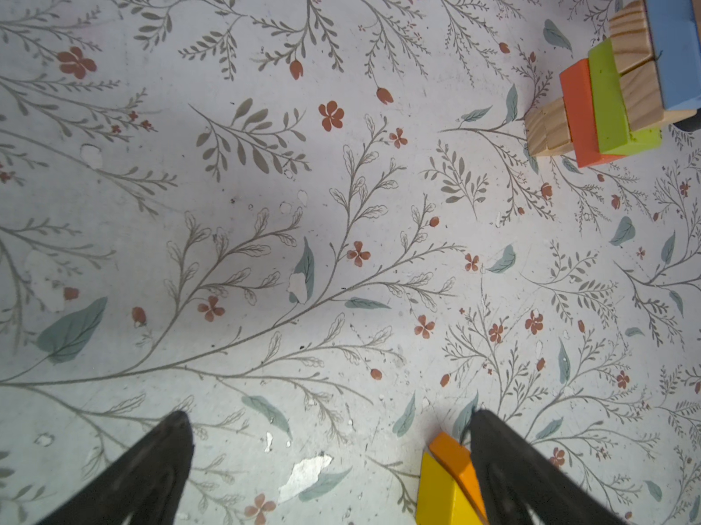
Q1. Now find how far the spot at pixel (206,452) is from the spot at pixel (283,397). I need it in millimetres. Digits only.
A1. 44

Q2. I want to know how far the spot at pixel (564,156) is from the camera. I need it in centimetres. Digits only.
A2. 24.4

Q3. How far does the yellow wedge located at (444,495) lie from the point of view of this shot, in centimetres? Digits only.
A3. 17.0

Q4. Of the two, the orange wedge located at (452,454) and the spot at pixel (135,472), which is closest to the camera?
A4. spot at pixel (135,472)

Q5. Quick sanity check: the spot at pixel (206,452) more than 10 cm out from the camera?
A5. Yes

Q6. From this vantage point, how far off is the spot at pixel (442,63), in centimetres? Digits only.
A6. 20.7

